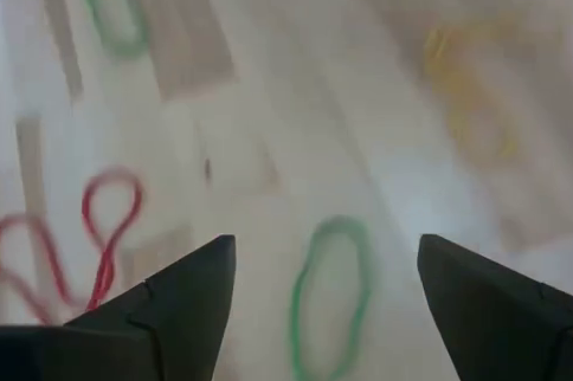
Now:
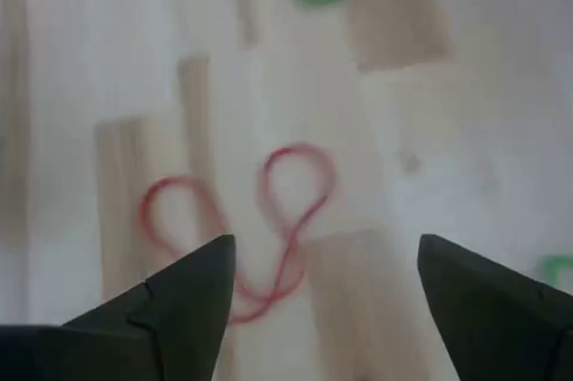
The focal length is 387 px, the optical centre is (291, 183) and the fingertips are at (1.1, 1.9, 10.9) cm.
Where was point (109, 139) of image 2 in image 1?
out of view
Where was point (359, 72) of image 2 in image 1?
[163, 101]
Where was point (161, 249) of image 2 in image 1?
[4, 282]
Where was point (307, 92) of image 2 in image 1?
[121, 125]
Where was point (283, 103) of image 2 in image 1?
[102, 137]
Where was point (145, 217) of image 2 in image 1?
out of view
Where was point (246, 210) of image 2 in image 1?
[73, 233]
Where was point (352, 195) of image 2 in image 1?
[159, 204]
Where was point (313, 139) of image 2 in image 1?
[126, 162]
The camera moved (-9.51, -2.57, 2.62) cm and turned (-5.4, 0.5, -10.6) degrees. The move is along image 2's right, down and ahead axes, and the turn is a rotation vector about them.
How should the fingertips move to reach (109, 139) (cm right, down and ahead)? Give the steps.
Same point in image 1: out of view, so can't triangulate
Depth by eye: about 18.0 cm
Right of the camera = (x - centre x) * depth / focal length = (109 - 291) * 18.0 / 387 = -8.5 cm
Down from the camera = (y - centre y) * depth / focal length = (139 - 183) * 18.0 / 387 = -2.0 cm
Offset = (right, down, depth) - fingertips = (-8.5, -2.0, 18.0) - (1.1, 1.9, 10.9) = (-9.6, -3.9, 7.1) cm
If I closed now, would that point be between the fingertips? no
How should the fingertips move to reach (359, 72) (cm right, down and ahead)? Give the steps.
Same point in image 1: (163, 101)
Lens distortion: small
Corrected for the turn = (163, 101) rotated by (5.4, -0.5, 10.6) degrees = (177, 38)
Shift in x = 177 - 359 = -182 px
Pixels from centre = 177 - 291 = -114 px
Depth = (focal length * move right - pixels from centre * move ahead) / shift = (387 * (-9.51) - (-114) * 2.62) / (-182) = (-3680.37 - (-298.68)) / (-182) = -3381.69 / (-182) = 18.6 cm
Right of the camera = (x - centre x) * depth / focal length = (359 - 291) * 18.6 / 387 = 3.3 cm
Down from the camera = (y - centre y) * depth / focal length = (72 - 183) * 18.6 / 387 = -5.3 cm
Offset = (right, down, depth) - fingertips = (3.3, -5.3, 18.6) - (1.1, 1.9, 10.9) = (2.2, -7.2, 7.7) cm
If I closed now, would that point be between the fingertips? no
